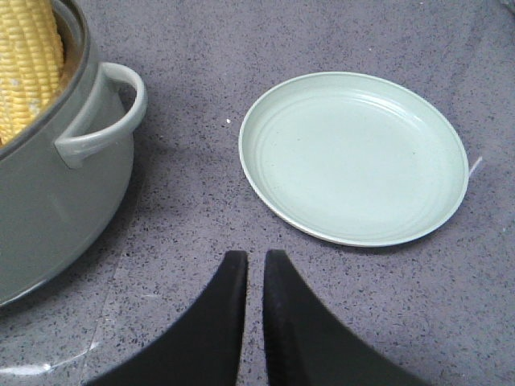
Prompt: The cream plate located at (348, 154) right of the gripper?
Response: Yes

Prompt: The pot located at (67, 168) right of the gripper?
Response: No

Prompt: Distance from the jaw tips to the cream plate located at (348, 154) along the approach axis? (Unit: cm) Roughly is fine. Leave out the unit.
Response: 25

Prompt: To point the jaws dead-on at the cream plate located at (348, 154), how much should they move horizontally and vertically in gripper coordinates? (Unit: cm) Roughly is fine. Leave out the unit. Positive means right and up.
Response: [9, -4]

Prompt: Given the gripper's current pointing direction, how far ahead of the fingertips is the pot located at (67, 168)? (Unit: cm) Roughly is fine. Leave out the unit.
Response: 12

